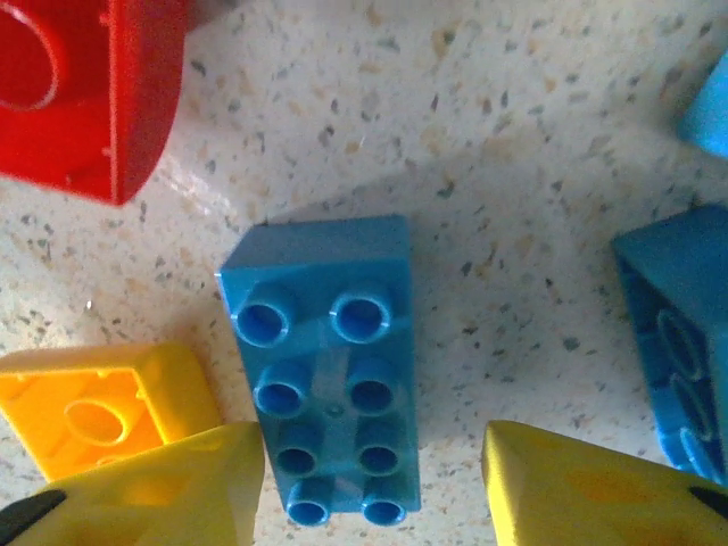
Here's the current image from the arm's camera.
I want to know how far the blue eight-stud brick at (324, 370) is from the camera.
Close to 0.080 m.
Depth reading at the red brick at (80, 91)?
I'd estimate 0.058 m.
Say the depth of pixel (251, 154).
Roughly 0.082 m from the viewpoint.
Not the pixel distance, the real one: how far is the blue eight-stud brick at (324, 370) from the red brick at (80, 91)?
Just about 0.055 m.
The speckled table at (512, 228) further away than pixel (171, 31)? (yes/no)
yes
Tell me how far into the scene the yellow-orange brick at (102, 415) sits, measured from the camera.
0.090 m, roughly.
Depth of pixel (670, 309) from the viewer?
Its depth is about 0.078 m.
